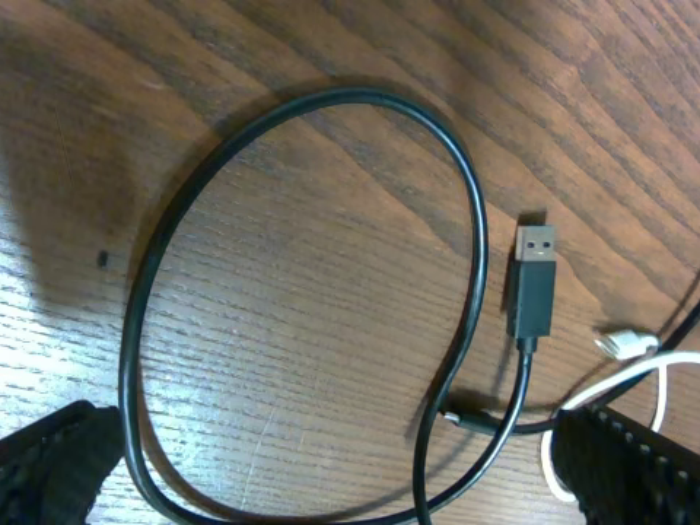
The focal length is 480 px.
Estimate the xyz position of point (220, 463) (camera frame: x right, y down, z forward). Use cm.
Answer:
(-4.3, 6.7, 15.6)

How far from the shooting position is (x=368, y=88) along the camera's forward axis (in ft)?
0.42

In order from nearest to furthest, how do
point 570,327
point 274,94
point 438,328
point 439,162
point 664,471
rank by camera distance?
point 664,471 → point 274,94 → point 439,162 → point 438,328 → point 570,327

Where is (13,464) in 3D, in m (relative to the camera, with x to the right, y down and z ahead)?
(-0.048, 0.029, 0.066)

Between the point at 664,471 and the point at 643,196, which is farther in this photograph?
the point at 643,196

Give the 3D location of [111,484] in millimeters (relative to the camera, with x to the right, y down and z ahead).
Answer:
(-44, 41, 87)

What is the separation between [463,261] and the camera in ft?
0.54

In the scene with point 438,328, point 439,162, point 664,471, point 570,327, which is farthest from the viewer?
point 570,327

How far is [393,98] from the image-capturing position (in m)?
0.13

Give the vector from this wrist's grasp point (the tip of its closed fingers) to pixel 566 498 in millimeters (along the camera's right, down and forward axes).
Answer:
(43, 10, -8)

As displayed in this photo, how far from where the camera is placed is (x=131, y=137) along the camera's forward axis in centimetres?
11.4

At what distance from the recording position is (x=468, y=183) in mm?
151

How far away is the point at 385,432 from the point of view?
177mm

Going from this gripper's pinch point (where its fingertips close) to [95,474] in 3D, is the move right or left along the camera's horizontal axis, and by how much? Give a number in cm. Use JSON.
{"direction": "left", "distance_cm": 4.2}

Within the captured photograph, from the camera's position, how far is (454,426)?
0.19 m

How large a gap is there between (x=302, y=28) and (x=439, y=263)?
0.08 m

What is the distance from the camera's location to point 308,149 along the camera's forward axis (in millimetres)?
131

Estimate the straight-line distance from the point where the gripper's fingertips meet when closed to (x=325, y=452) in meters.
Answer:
0.08

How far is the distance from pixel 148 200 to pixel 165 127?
0.02 m

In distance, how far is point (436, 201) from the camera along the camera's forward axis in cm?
15.2

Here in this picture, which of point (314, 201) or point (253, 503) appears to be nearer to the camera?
point (314, 201)

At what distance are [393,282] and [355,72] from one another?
0.215 ft

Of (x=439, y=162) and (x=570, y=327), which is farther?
(x=570, y=327)

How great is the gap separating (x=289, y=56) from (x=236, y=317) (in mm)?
74

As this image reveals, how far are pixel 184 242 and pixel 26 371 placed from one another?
0.177 feet

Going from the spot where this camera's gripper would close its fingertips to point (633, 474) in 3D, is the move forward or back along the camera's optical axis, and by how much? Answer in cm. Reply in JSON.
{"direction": "back", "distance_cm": 2.5}
